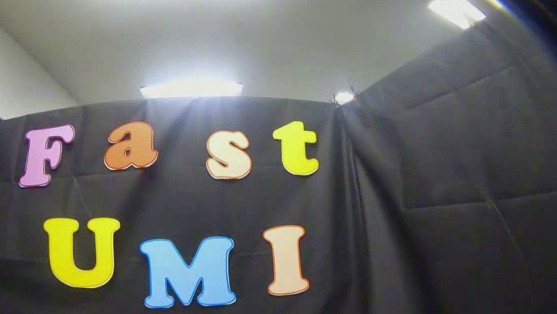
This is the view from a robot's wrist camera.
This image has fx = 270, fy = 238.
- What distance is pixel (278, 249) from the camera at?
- 93.0 centimeters.
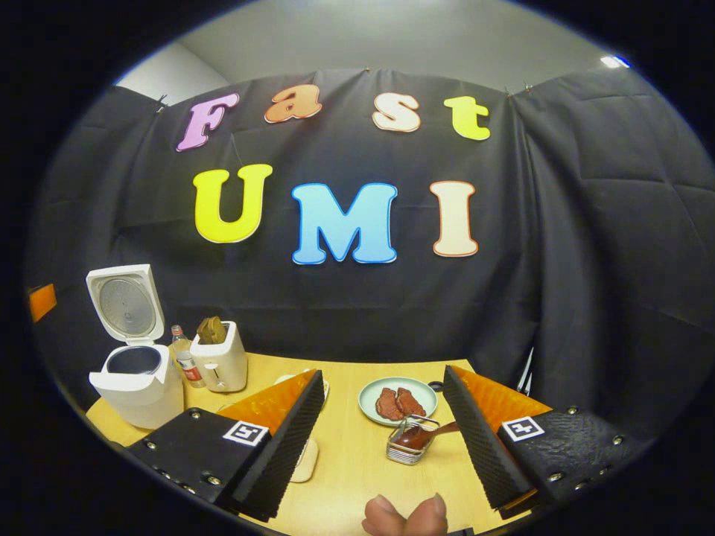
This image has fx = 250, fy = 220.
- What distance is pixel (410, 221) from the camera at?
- 76.5 centimeters.
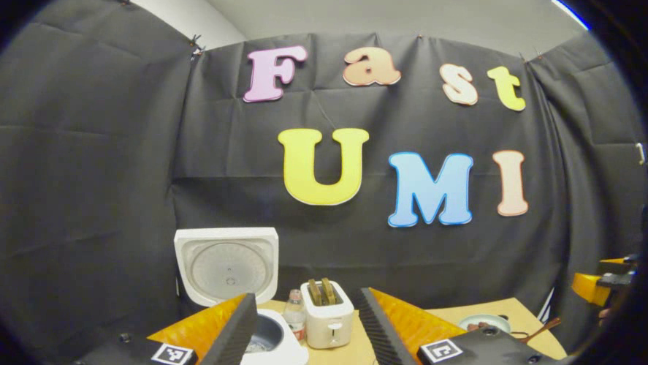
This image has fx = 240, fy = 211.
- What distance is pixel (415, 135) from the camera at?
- 88.5 centimeters.
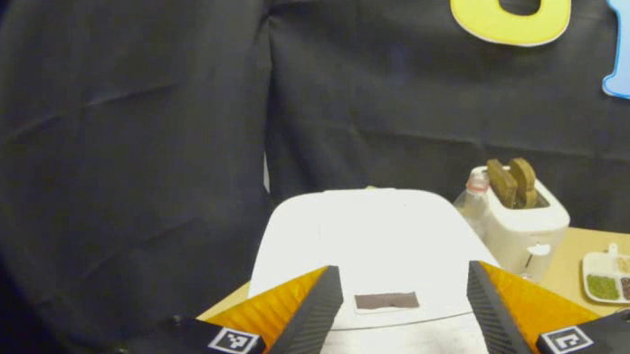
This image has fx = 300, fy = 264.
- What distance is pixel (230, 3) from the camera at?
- 57.7 centimeters.
